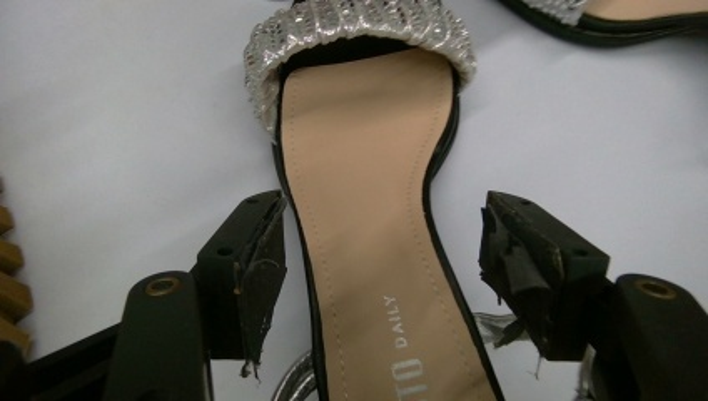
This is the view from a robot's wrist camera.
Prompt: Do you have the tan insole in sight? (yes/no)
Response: Yes

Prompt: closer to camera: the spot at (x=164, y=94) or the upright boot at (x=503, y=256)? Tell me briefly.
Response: I can't find the upright boot in this picture.

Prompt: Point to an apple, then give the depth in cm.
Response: I can't spot any apple.

